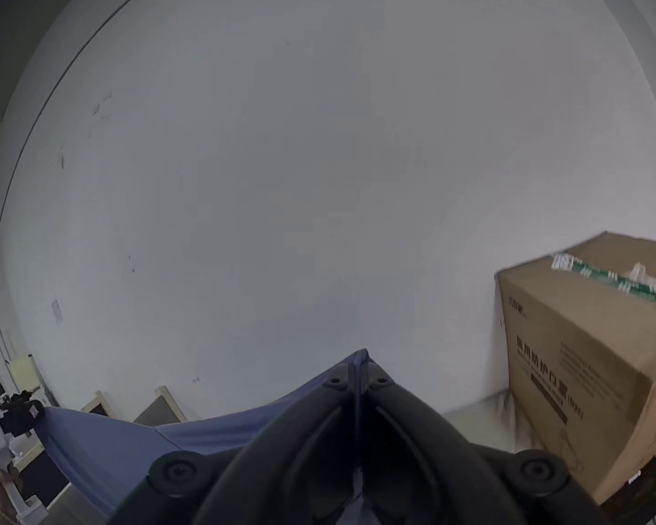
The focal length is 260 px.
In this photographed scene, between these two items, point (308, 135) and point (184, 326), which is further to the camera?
point (184, 326)

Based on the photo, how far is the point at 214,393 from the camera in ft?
3.26

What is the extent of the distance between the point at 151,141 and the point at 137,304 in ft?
2.29

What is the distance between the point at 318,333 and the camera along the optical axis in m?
0.85

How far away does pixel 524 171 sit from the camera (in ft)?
2.00

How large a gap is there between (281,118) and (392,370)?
36.24 inches

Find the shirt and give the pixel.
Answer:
[121, 438]

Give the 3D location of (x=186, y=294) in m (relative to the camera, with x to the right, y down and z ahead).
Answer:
(-0.555, 0.124, 0.905)

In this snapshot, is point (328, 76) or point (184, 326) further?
point (184, 326)

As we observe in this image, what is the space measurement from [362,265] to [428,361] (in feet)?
1.37

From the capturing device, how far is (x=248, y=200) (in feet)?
2.57

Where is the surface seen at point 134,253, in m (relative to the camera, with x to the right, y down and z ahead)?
(-0.844, -0.038, 0.913)

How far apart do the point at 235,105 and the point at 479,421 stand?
1.37 meters

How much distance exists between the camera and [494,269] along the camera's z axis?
703mm

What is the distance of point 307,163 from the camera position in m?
0.73

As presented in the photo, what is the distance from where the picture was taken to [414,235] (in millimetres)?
725

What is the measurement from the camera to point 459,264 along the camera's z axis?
0.72 metres

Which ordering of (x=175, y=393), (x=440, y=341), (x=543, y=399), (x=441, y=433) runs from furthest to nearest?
(x=175, y=393) → (x=440, y=341) → (x=543, y=399) → (x=441, y=433)
